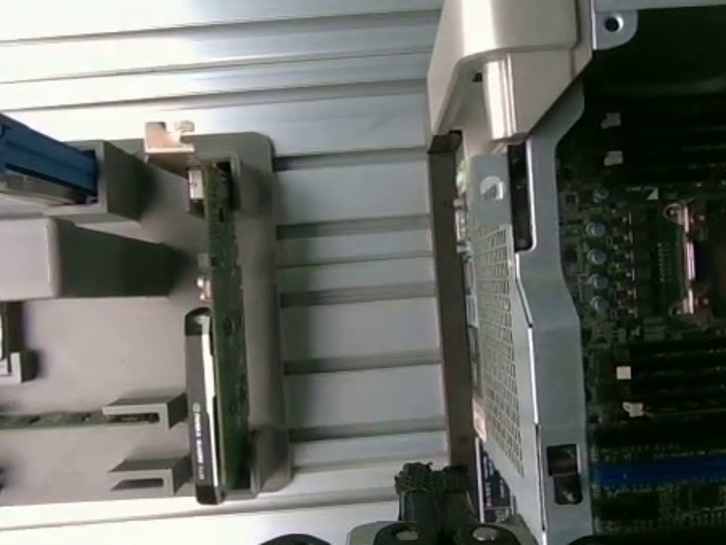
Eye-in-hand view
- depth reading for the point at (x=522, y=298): 20.9 cm
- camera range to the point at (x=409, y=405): 36.6 cm
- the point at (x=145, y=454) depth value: 37.0 cm
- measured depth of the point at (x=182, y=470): 36.0 cm
